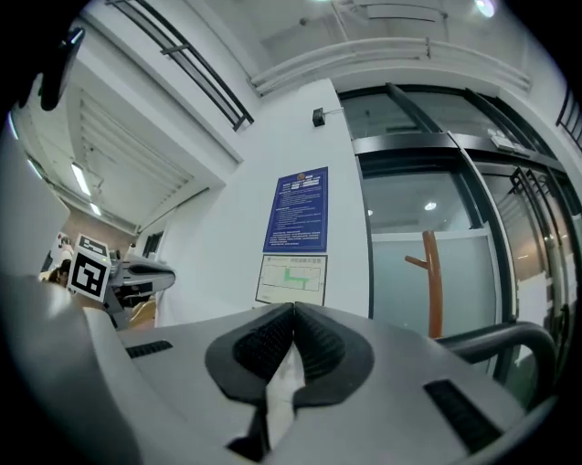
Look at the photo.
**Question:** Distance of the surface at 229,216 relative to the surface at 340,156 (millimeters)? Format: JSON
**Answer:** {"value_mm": 776}

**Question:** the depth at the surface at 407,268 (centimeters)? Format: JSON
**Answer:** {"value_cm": 62.4}

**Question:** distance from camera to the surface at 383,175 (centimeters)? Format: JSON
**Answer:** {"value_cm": 95.4}

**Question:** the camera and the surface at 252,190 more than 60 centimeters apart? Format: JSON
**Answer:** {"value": true}

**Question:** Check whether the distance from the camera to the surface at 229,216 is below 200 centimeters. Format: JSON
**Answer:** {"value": true}

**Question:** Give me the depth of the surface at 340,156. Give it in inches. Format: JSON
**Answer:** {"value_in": 26.1}

